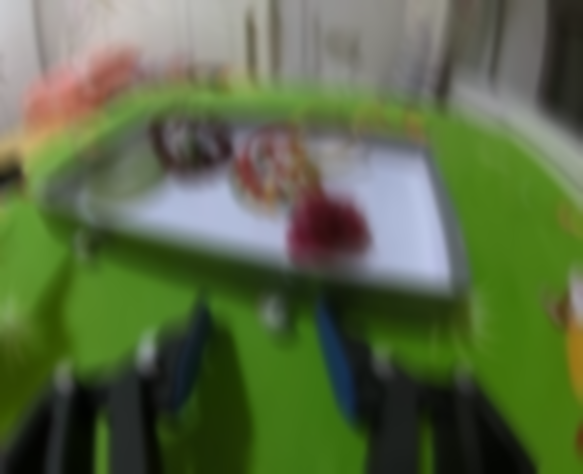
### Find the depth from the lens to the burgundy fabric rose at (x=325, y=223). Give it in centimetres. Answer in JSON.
{"answer_cm": 14.9}

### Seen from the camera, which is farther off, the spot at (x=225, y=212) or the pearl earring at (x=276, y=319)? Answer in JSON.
{"answer": "spot at (x=225, y=212)"}

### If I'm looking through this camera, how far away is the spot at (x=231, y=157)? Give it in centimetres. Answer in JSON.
{"answer_cm": 23.2}

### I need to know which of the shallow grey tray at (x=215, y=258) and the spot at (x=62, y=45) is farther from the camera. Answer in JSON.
{"answer": "spot at (x=62, y=45)"}

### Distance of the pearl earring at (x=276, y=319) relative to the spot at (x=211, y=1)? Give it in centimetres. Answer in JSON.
{"answer_cm": 158.7}

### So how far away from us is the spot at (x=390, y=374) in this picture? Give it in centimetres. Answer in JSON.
{"answer_cm": 7.1}

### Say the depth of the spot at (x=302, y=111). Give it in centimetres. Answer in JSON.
{"answer_cm": 36.2}

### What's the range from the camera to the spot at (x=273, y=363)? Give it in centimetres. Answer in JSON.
{"answer_cm": 11.2}

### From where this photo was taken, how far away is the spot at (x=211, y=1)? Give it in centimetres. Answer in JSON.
{"answer_cm": 103.5}

